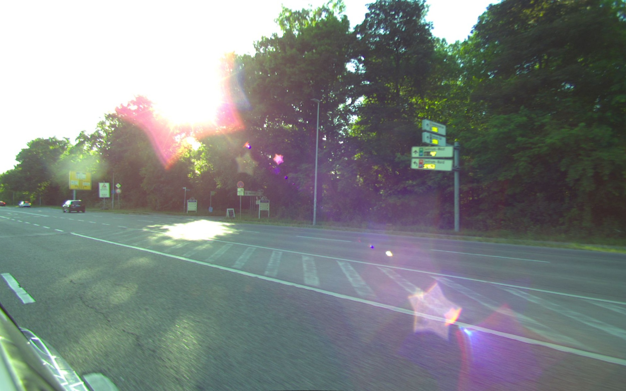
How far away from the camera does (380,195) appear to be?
80.8ft

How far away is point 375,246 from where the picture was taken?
11.0 meters

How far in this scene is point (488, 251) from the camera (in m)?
9.77

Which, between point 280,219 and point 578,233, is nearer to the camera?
point 578,233

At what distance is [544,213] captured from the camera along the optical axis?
15011 mm

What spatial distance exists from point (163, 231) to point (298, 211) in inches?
485

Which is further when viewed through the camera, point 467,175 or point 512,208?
point 467,175

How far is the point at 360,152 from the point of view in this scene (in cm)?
2210

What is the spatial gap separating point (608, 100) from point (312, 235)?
47.5ft

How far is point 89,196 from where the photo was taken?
62514mm

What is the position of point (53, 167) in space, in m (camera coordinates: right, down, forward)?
(-57.24, -5.92, 73.11)

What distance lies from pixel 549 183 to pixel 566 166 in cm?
124

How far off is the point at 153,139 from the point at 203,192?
9958mm

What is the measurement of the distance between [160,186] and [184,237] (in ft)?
107

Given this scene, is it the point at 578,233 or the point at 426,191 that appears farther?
the point at 426,191

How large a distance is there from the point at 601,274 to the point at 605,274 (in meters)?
0.06

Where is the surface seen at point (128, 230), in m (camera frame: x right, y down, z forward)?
(-9.70, 1.91, 17.53)

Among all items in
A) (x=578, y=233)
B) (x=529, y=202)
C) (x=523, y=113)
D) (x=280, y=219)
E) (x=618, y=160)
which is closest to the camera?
(x=618, y=160)

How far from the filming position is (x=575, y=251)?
385 inches

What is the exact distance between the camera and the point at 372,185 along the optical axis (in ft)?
76.0

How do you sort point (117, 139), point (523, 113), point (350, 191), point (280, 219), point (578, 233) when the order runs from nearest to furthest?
point (578, 233) < point (523, 113) < point (350, 191) < point (280, 219) < point (117, 139)

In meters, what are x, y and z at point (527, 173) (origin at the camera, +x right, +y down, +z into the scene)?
(10.05, -0.93, 14.94)

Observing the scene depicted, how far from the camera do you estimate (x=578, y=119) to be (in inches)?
583
